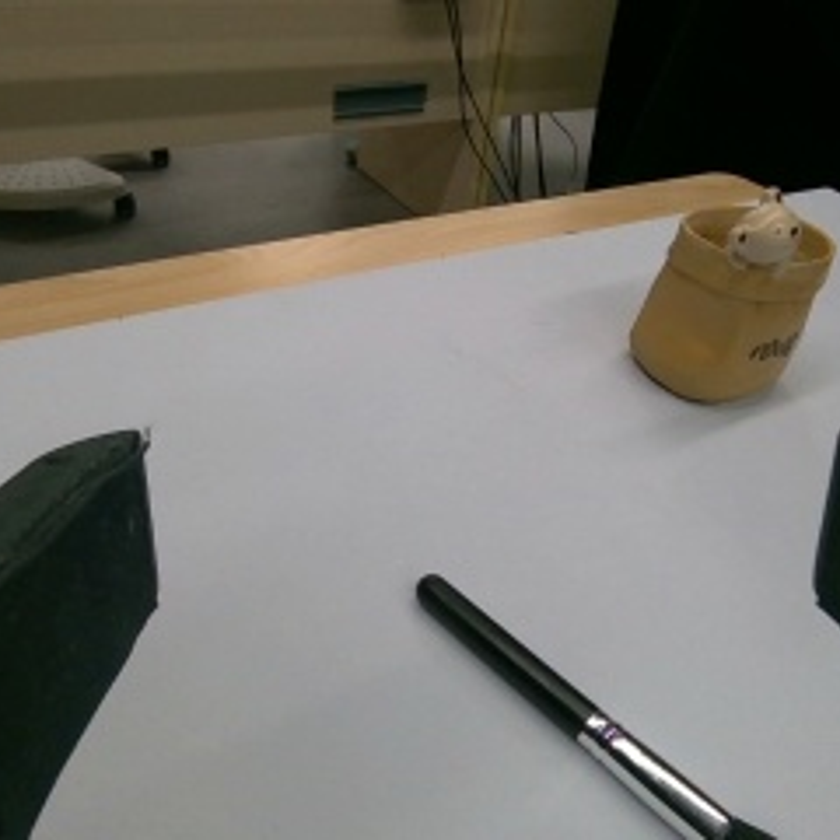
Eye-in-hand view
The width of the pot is 2.9 inches.
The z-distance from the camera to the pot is 14.0 inches.
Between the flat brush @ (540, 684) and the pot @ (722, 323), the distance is 8.0 inches.
